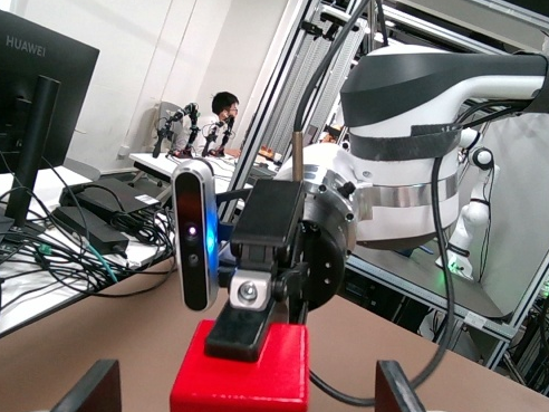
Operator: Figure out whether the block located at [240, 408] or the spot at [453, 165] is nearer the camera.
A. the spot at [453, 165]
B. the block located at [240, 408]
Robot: B.
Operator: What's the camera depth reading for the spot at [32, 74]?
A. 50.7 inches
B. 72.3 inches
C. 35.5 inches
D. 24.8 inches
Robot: C.
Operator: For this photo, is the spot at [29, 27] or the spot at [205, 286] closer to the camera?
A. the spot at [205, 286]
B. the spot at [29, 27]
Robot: A.
